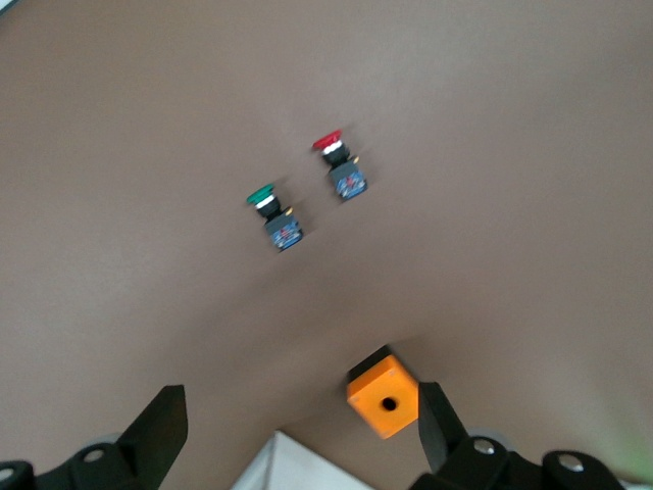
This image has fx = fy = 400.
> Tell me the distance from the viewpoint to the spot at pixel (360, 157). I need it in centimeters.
48.9
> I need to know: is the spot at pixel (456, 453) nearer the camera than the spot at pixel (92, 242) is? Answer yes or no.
Yes
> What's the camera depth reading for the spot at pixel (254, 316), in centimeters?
54.6
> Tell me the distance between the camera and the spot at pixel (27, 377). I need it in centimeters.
58.2
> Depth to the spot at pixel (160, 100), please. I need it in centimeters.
47.8
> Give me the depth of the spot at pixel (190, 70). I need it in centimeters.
46.9
